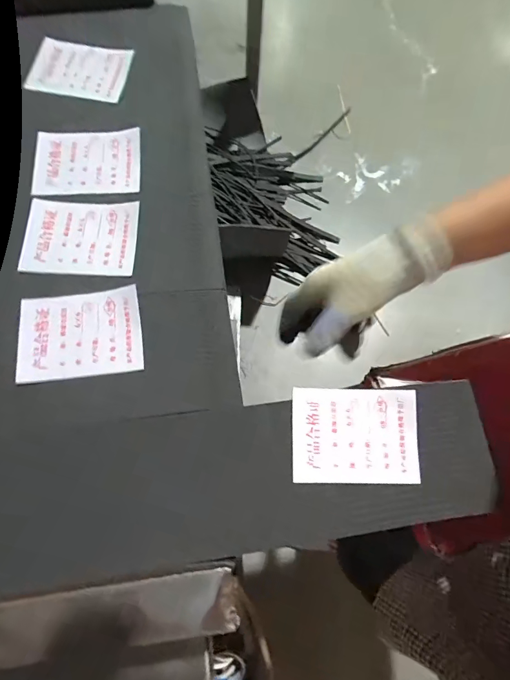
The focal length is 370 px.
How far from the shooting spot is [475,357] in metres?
0.405

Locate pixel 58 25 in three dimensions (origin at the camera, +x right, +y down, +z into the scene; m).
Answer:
(-0.228, -0.364, 0.429)

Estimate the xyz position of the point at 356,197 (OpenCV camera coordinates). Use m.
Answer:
(0.423, -0.596, 1.550)

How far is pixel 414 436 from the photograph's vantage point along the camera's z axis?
0.312 m

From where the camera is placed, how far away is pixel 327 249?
4.692 ft

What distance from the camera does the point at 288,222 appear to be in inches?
54.87

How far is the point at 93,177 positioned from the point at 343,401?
32.8 centimetres

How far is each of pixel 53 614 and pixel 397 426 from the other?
0.927ft

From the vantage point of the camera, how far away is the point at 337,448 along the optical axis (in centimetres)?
30.7

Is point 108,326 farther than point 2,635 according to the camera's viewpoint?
Yes

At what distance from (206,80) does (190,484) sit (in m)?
2.264

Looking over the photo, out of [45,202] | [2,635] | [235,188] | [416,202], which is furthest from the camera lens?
[416,202]

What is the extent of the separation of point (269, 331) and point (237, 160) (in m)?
0.673

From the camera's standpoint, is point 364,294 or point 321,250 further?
point 321,250

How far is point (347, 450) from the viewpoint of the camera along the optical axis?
307 millimetres

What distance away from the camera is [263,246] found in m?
1.336

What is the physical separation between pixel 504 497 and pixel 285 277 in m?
1.103

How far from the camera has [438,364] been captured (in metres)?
0.405

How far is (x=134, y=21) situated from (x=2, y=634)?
0.601 m

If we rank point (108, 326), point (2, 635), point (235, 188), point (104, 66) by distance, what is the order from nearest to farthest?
point (2, 635), point (108, 326), point (104, 66), point (235, 188)

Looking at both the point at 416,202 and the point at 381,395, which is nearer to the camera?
the point at 381,395

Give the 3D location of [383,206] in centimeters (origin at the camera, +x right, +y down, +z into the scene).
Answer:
(53.7, -55.8, 155.1)

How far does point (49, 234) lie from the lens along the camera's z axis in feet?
1.159
